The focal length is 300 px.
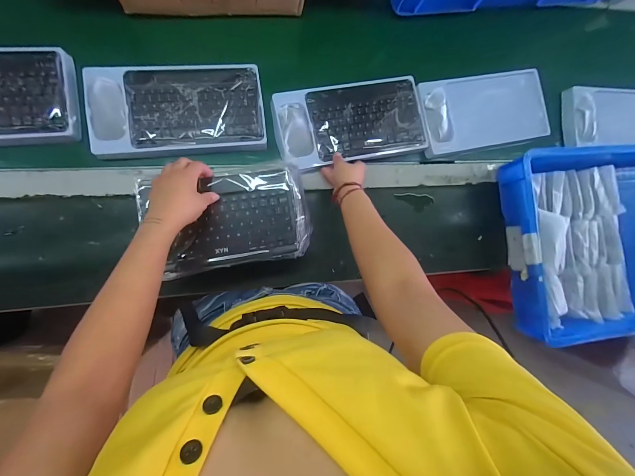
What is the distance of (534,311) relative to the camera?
64.4 centimetres

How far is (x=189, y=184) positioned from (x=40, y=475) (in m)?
0.34

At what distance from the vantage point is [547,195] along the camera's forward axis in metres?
0.67

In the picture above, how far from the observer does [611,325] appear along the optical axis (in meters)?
0.68

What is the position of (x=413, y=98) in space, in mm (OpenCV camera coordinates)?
(216, -313, 670)

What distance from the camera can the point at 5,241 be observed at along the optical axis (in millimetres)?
547

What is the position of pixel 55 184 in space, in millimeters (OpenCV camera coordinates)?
(-494, -101, 564)

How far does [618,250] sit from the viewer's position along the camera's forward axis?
70.2 cm

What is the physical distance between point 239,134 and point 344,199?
26.5 cm

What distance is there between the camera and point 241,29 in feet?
2.51

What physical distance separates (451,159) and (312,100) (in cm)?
35.7

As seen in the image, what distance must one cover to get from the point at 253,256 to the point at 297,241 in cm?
8.0

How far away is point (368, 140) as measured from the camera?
0.65 m

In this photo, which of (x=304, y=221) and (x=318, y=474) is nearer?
(x=318, y=474)

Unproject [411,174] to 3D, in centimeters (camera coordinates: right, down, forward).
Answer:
(21.7, -14.7, 68.7)

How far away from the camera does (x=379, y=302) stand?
1.227ft

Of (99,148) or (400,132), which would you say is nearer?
(99,148)

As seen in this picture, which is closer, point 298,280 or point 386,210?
point 386,210

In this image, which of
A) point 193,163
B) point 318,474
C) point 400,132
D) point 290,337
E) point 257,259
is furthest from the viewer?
point 400,132

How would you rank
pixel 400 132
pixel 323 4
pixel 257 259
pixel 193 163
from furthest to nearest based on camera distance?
pixel 323 4
pixel 400 132
pixel 257 259
pixel 193 163

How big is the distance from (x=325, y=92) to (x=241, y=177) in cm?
28.3

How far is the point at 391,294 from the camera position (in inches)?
14.22

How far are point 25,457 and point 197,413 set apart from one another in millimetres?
155
